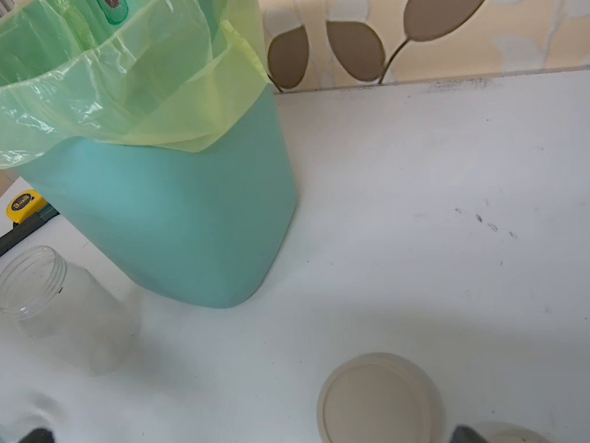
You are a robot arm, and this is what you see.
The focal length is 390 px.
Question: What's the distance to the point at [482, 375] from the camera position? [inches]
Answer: 12.1 in.

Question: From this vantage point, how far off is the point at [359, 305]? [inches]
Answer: 14.5 in.

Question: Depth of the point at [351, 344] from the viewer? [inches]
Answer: 13.6 in.

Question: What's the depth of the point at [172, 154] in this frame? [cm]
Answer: 25.3 cm.

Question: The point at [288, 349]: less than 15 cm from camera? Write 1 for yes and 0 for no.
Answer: 0

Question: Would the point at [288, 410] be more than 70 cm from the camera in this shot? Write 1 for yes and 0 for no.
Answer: 0

